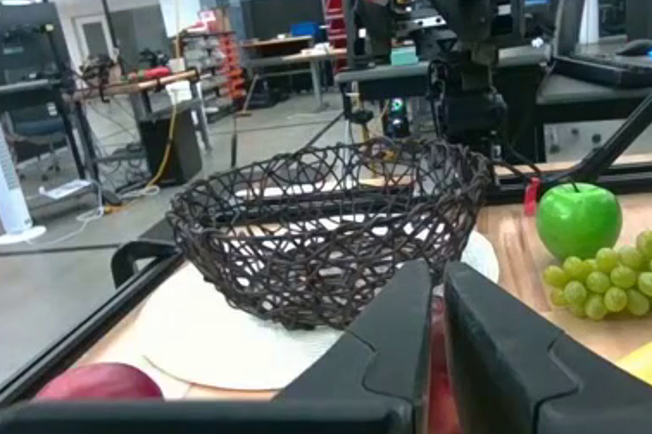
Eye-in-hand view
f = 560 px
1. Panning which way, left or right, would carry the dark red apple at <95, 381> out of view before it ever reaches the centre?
right
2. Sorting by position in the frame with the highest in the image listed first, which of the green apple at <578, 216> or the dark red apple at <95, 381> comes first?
the green apple
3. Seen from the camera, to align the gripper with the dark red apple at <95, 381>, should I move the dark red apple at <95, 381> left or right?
right
